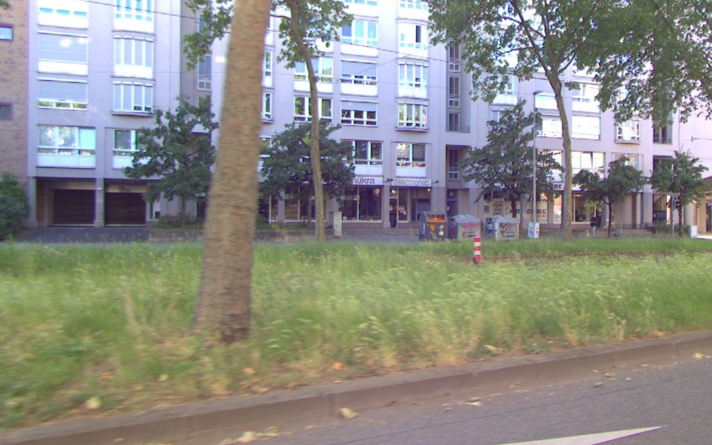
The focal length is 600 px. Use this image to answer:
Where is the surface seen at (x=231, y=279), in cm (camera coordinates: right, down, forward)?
(-114, 51, 572)

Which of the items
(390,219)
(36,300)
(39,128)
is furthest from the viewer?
(390,219)

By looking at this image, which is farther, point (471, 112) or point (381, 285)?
point (471, 112)

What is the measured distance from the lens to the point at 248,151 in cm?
572

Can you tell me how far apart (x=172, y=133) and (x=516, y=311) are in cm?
2967

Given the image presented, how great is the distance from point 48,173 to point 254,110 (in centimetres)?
3759

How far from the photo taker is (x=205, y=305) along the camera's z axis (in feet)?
18.1

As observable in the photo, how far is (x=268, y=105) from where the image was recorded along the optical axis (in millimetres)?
39811

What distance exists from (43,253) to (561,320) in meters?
11.6

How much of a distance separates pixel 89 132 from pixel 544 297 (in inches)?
1436

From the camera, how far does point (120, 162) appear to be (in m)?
38.1

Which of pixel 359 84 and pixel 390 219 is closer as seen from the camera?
pixel 359 84

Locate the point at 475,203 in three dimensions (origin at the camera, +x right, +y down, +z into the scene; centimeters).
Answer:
(891, -136, 4370)

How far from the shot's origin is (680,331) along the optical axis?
21.0ft

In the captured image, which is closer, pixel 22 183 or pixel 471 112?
pixel 22 183

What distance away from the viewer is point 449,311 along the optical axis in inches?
247

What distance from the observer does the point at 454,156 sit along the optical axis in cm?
4591

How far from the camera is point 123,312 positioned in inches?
239

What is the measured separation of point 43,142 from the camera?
122ft

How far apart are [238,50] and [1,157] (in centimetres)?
3642

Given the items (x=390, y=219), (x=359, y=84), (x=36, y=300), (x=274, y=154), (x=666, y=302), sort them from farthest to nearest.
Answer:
1. (x=390, y=219)
2. (x=359, y=84)
3. (x=274, y=154)
4. (x=666, y=302)
5. (x=36, y=300)

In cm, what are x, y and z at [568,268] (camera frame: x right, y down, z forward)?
(348, 72, 953)

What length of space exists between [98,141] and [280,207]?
1161 centimetres
